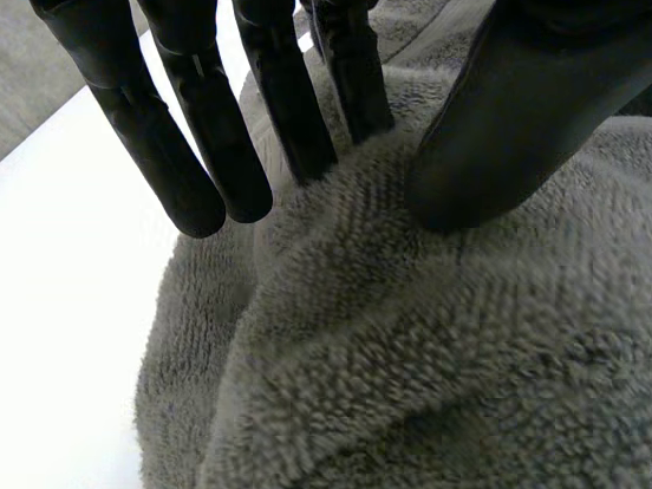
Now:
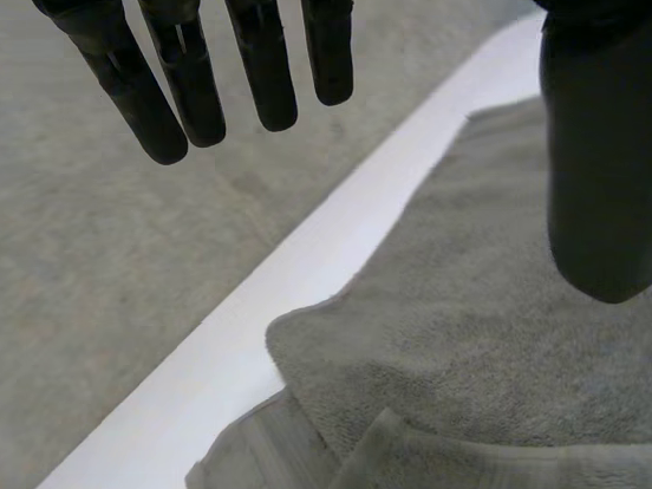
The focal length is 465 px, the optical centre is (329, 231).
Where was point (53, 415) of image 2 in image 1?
out of view
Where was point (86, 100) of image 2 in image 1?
out of view
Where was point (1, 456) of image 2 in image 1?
out of view
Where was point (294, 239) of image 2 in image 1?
[52, 124]
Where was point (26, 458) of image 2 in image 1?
out of view
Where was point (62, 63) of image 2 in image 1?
out of view
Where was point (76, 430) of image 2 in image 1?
out of view
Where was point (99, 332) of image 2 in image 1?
out of view
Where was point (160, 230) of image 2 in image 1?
out of view
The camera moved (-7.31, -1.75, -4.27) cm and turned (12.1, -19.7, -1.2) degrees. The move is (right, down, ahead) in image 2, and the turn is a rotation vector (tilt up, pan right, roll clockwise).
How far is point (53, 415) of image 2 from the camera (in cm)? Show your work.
Same point in image 1: out of view, so can't triangulate
Depth by eye ≈ 58.9 cm
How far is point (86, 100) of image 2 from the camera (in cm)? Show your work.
Same point in image 1: out of view, so can't triangulate
Depth by eye ≈ 59.0 cm
